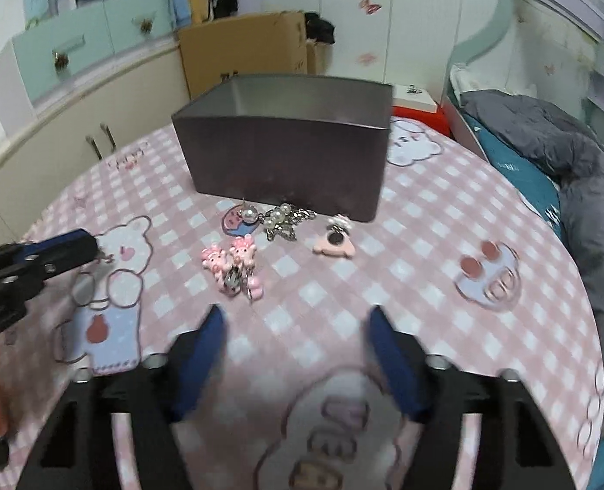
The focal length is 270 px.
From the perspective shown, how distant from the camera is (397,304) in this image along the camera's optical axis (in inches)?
5.34

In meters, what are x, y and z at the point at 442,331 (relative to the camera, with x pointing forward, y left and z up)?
(0.123, -0.075, -0.046)

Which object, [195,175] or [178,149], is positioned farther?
[178,149]

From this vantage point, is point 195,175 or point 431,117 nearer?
point 195,175

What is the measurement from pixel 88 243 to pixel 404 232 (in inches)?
8.00

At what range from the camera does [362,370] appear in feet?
0.38

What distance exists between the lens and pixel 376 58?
4.064 feet

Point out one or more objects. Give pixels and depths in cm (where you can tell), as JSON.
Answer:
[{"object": "grey duvet", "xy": [579, 167]}, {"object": "pink bear charms", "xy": [235, 265], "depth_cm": 15.2}, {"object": "dark metal box", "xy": [288, 154], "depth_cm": 15.1}, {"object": "flat pink charm", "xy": [335, 242], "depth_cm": 15.9}]

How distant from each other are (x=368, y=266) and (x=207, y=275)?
0.10 meters

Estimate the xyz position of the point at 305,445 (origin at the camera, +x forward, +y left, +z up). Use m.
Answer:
(0.093, -0.002, -0.087)

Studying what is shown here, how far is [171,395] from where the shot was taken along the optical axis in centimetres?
6.3

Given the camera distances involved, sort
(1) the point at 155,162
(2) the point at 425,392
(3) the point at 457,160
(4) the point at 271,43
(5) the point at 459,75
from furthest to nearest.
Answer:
1. (5) the point at 459,75
2. (4) the point at 271,43
3. (1) the point at 155,162
4. (3) the point at 457,160
5. (2) the point at 425,392

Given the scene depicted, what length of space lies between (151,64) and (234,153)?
3.065ft

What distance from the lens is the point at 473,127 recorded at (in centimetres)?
93.4

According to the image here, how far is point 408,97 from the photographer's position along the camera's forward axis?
116.0cm

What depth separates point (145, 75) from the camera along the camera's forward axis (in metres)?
0.68

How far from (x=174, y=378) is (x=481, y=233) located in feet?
0.66

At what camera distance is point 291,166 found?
0.514ft
